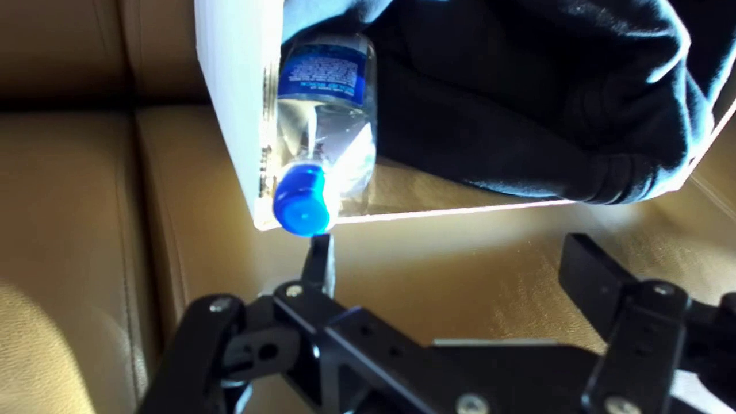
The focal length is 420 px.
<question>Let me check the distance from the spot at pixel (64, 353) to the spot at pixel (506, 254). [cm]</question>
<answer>28.5 cm</answer>
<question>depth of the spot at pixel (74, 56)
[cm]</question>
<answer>35.7 cm</answer>
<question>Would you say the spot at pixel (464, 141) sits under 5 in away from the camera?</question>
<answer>no</answer>
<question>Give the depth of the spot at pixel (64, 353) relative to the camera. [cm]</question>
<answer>20.7 cm</answer>
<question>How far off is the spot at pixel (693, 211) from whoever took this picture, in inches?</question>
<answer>16.6 in</answer>
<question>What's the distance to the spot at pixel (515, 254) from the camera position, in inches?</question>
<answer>12.9 in</answer>
